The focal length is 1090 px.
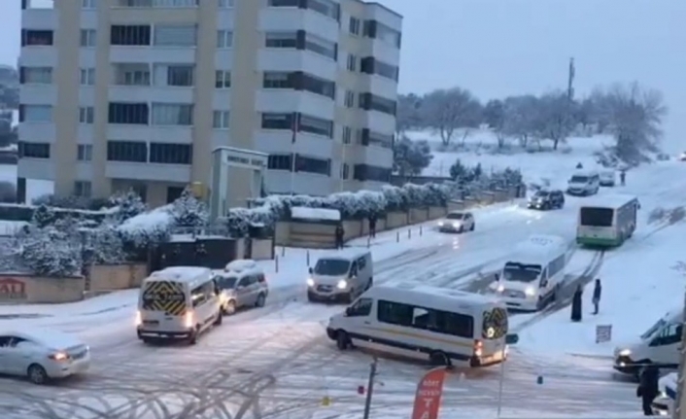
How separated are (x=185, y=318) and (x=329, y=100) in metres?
43.1

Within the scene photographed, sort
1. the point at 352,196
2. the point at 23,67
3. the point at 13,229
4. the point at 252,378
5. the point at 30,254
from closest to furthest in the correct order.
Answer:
the point at 252,378
the point at 30,254
the point at 13,229
the point at 352,196
the point at 23,67

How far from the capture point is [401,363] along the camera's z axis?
104 ft

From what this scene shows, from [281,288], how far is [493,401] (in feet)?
65.2

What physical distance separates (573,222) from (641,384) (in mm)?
51231

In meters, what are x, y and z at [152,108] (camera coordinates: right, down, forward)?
(-12.98, -6.87, 73.81)

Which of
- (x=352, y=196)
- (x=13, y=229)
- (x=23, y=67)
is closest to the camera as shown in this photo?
(x=13, y=229)

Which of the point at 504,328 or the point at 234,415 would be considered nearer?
the point at 234,415

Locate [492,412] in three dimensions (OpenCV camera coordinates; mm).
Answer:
(3451, 4699, 25125)

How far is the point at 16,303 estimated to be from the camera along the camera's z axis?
39.3 meters

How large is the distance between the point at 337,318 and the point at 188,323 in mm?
4527

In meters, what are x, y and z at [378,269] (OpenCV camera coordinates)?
(1.69, 2.87, 51.78)

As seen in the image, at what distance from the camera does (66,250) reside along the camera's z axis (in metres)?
40.5

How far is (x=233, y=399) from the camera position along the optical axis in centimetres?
2519

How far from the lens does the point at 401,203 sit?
2788 inches

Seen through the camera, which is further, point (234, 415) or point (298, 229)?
point (298, 229)

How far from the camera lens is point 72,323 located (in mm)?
36031

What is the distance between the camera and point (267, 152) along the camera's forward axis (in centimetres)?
7019

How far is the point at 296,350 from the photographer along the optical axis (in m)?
32.4

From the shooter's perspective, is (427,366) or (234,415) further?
(427,366)

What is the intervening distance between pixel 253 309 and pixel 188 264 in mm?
8106

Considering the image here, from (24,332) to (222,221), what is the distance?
83.1 feet

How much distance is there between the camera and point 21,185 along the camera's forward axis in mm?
79938
